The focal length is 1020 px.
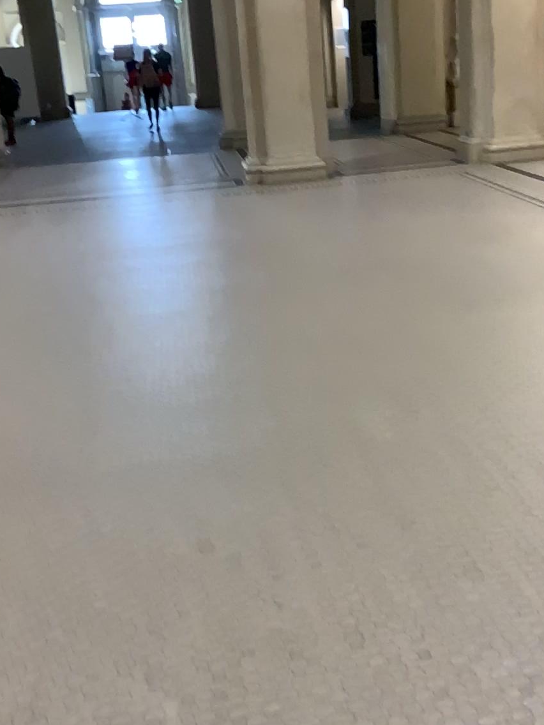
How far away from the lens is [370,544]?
3114mm

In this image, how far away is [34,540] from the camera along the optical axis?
3326 mm

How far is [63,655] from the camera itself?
106 inches

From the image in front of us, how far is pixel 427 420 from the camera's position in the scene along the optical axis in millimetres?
4042

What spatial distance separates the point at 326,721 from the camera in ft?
7.70

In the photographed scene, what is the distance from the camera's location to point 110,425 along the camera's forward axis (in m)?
4.26

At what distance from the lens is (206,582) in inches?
117

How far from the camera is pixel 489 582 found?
285 cm

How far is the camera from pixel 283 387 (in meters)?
4.52
